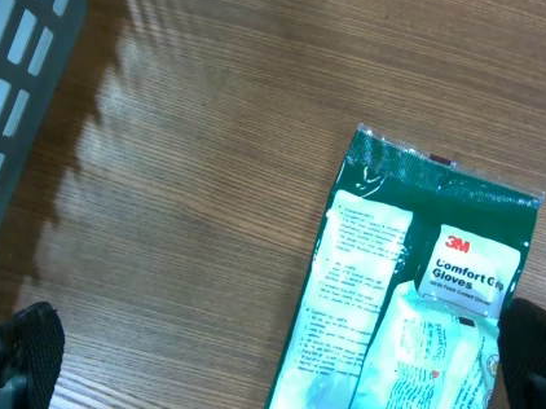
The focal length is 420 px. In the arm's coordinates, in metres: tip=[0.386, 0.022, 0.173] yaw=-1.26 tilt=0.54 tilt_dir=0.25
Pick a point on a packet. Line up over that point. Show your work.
Packet: at (423, 242)
Going straight down, the gripper lands at: (269, 251)
Error right in the image ≈ 0.098 m
Error up in the image ≈ 0.007 m
Image right, in the arm's axes = (cos(yaw), sin(yaw)) = (cos(-1.26), sin(-1.26)) = (0.306, -0.952)
Image up, in the arm's axes = (-sin(yaw), cos(yaw)) = (0.952, 0.306)
Move = error right × image right + error up × image up = 0.098 × (0.306, -0.952) + 0.007 × (0.952, 0.306) = (0.037, -0.091) m
Goal = tip + move = (0.386, 0.022) + (0.037, -0.091) = (0.423, -0.069) m
Distance to move = √(0.037² + (-0.091)²) = 0.098 m
Lined up to begin with (within 0.02 m)? 0.098 ≥ 0.02, so no
